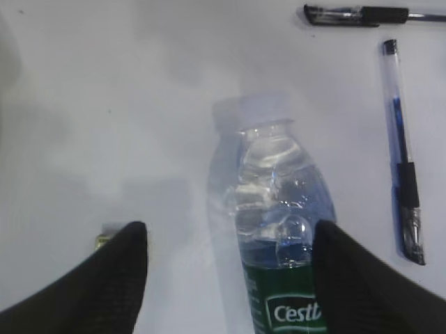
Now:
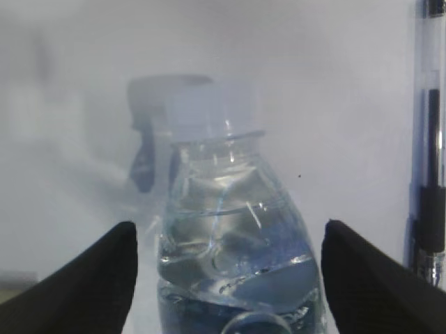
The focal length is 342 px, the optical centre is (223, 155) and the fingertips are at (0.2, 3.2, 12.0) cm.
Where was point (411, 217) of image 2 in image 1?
[394, 185]
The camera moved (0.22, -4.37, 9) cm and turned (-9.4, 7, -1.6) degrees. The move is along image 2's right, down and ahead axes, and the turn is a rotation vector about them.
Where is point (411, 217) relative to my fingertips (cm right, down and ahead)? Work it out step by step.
Match in image 1: (394, 185)
Lens distortion: small
Without the rotation = (394, 185) rotated by (9.4, -7, 1.6) degrees = (344, 133)
Shift in y = 133 - 217 = -84 px
Pixels from centre = 133 - 155 = -22 px
Depth = (focal length * move down - pixels from centre * move ahead) / shift = (342 * (-4.37) - (-22) * 9) / (-84) = (-1494.54 - (-198)) / (-84) = -1296.54 / (-84) = 15.4 cm
Right of the camera = (x - centre x) * depth / focal length = (411 - 223) * 15.4 / 342 = 8.5 cm
Down from the camera = (y - centre y) * depth / focal length = (217 - 155) * 15.4 / 342 = 2.8 cm
Offset = (right, down, depth) - fingertips = (8.5, 2.8, 15.4) - (0.2, 3.2, 12.0) = (8.3, -0.4, 3.4) cm
Would closing now pinch that exact spot? no
